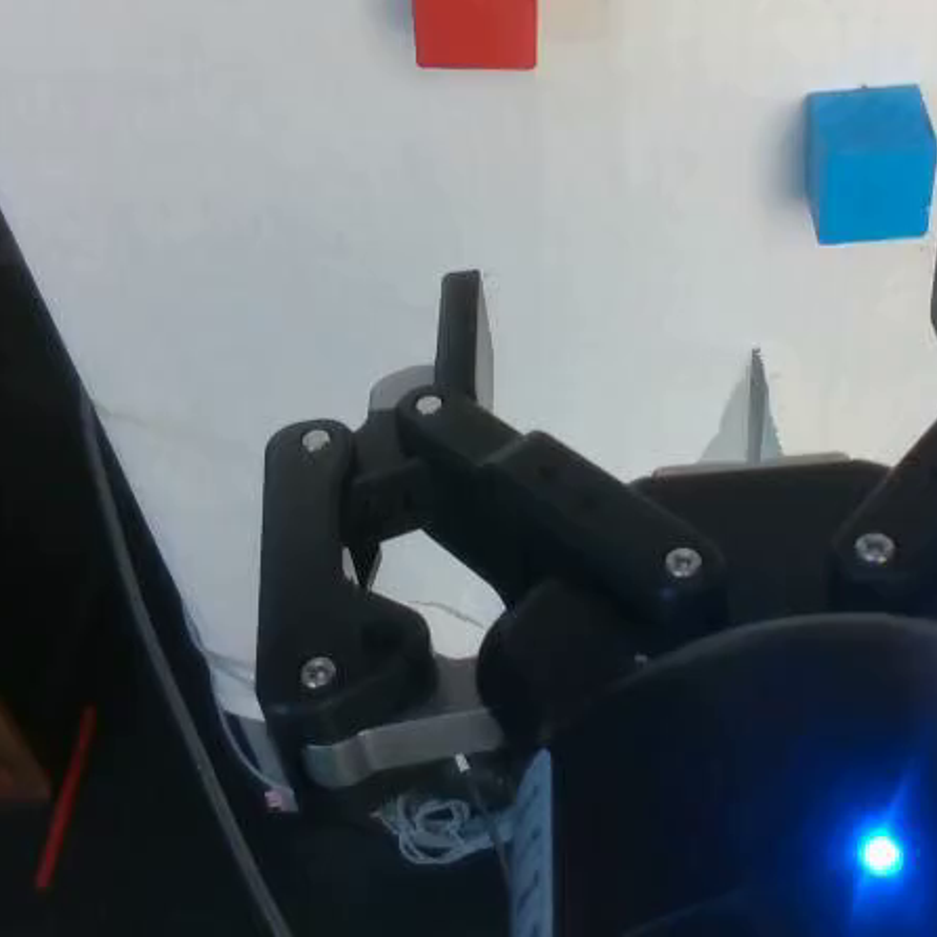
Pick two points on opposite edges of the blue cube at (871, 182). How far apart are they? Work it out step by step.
Real span ≈ 6.9 cm
Edge pixels: (866, 86), (875, 240)
Span in pixels = √((875 - 866)² + (240 - 86)²) = 154 px
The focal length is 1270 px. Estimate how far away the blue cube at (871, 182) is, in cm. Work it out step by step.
Distance from the camera = focal length × real span / span in pixels = 1270 × 6.9 / 154 = 56.9 cm
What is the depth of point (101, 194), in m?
0.634
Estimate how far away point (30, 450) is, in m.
1.381
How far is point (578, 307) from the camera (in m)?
0.677
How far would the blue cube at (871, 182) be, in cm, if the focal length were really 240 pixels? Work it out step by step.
Distance from the camera = focal length × real span / span in pixels = 240 × 6.9 / 154 = 10.8 cm
